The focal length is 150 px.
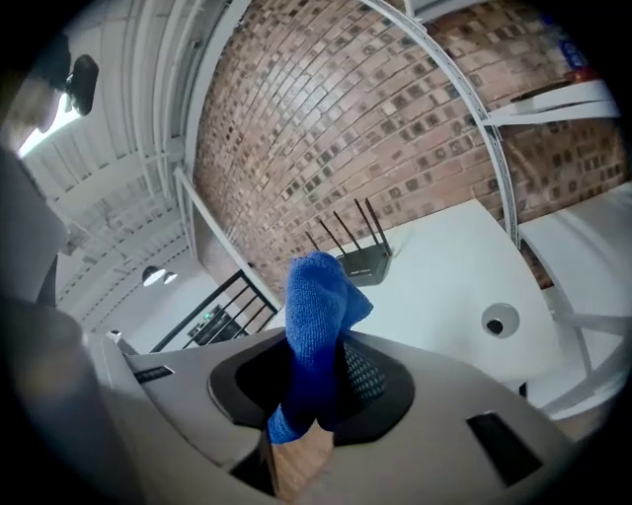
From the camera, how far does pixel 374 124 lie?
46.4 cm

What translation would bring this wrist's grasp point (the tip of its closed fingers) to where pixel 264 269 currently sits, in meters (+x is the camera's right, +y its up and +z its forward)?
(-0.663, -0.177, 1.728)

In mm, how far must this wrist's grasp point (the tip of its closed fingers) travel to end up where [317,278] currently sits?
35

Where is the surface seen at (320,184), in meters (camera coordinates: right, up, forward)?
(0.021, 0.361, 0.761)

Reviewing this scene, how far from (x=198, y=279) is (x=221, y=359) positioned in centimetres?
607.1

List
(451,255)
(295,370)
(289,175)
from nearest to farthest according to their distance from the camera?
(295,370)
(451,255)
(289,175)

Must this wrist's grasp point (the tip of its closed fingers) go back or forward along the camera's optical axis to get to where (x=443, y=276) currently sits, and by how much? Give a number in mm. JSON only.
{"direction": "forward", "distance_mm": 180}

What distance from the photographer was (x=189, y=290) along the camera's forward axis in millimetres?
4089

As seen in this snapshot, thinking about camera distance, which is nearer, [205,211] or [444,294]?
[444,294]

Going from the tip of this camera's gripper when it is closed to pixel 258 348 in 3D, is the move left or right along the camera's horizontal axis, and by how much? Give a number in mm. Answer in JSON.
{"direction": "left", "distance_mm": 24}

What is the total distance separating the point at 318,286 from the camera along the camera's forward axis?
0.100 m

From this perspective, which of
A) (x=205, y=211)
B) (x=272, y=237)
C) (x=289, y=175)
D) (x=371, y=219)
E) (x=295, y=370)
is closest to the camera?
(x=295, y=370)

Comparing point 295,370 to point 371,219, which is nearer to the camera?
point 295,370

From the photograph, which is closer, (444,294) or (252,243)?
(444,294)

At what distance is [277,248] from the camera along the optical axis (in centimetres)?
135.1

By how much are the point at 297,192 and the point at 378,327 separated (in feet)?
2.704

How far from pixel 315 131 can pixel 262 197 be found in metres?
0.647

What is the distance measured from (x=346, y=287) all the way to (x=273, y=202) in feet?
3.497

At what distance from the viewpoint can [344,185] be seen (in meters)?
0.695

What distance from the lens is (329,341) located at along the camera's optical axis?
85 millimetres

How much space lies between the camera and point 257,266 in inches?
75.19

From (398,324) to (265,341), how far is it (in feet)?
0.989

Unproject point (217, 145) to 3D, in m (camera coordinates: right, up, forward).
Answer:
(-0.859, 0.927, 0.989)

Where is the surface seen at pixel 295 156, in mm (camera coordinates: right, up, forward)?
(-114, 524, 730)

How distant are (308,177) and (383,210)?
436 mm

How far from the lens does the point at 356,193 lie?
68.4 cm

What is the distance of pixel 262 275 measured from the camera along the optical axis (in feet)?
6.582
